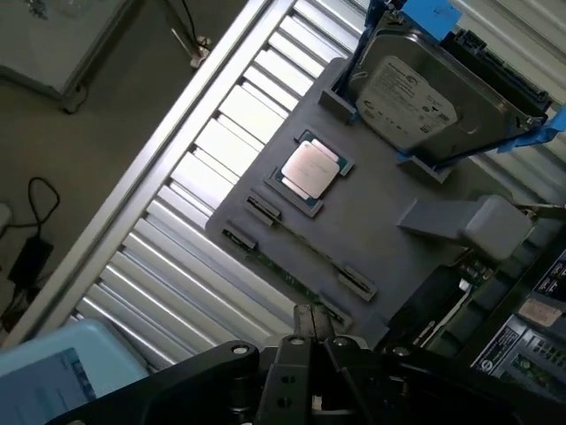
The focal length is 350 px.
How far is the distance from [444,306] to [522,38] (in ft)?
0.883

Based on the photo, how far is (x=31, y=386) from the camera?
12.11 inches

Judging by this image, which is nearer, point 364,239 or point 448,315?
point 448,315

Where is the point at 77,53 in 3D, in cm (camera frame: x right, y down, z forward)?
(-62.7, -49.9, 105.4)

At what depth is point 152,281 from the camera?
0.343 metres

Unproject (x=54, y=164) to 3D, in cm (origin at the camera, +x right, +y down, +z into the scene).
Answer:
(-79.8, -18.3, 120.7)

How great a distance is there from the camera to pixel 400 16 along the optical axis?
176mm

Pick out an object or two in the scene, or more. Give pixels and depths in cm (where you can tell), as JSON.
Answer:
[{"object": "grey tray", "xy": [380, 239], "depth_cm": 32.8}, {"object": "black cable", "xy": [36, 256]}, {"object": "ram", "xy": [287, 276], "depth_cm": 32.9}]

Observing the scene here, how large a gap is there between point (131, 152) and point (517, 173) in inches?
45.41

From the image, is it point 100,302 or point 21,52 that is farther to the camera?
point 21,52

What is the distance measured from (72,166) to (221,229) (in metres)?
1.140

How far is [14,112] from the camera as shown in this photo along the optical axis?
1.205 metres

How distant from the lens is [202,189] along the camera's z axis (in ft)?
1.107

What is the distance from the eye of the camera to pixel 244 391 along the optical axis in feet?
0.326

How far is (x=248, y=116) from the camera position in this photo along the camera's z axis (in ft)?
1.095

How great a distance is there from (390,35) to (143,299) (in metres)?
0.309

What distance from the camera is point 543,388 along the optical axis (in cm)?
27.0

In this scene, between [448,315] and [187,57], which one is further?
[187,57]
